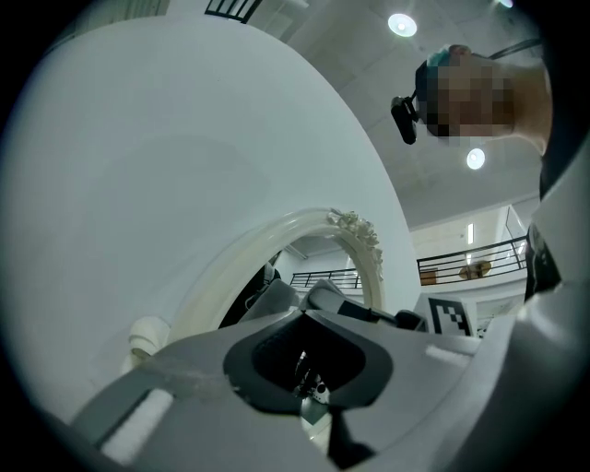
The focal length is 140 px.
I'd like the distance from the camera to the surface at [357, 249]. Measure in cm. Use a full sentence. From the viewpoint of this photo, the surface at [357, 249] is 37.1cm away.
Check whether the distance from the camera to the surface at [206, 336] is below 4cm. No
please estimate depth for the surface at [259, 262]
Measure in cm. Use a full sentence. The camera is separated from the surface at [259, 262] by 18.0cm.
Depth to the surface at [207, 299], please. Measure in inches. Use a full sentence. The distance from the camera to the surface at [207, 299] is 5.2in.
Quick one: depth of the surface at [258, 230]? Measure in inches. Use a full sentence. The camera sees the surface at [258, 230] at a depth of 7.5in.
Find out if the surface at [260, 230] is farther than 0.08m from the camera Yes
